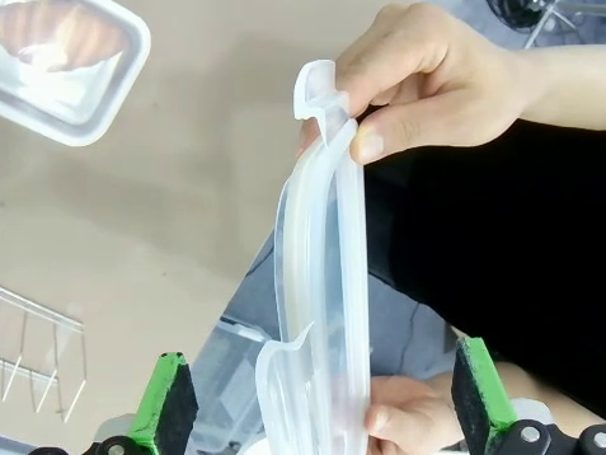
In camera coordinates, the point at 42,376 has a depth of 484 mm.
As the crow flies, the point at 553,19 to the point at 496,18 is 470 mm.
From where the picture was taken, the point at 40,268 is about 452 mm away.
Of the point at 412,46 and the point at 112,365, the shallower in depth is the point at 412,46.
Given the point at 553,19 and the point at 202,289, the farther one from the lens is the point at 553,19.
